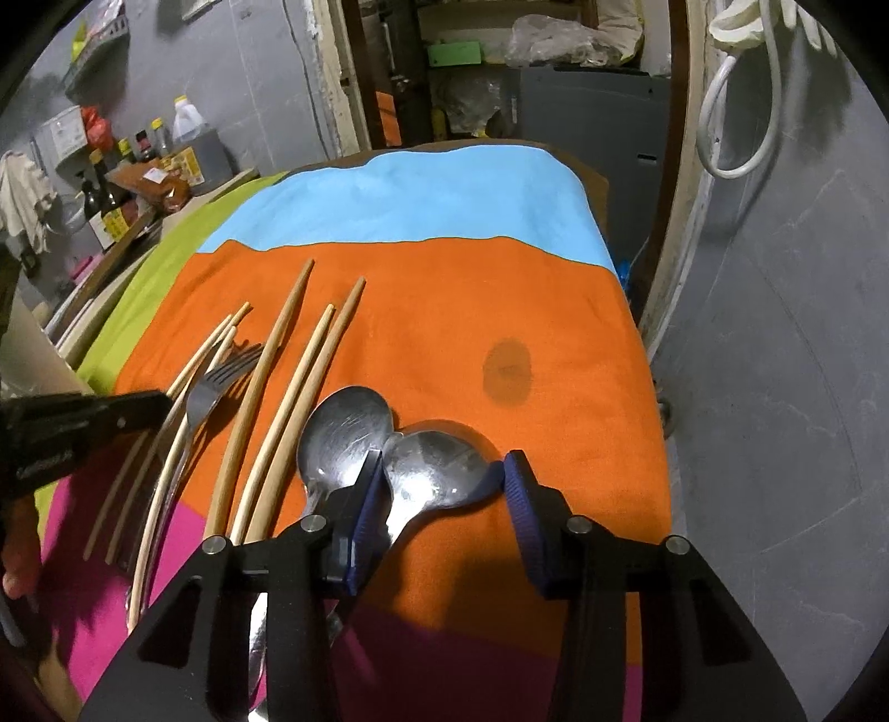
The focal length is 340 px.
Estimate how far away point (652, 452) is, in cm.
11.4
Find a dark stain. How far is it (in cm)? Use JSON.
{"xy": [507, 370], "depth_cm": 14.0}
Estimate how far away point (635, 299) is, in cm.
87.4
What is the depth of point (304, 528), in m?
0.071
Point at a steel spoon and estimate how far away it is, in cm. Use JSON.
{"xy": [434, 467], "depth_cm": 10.4}
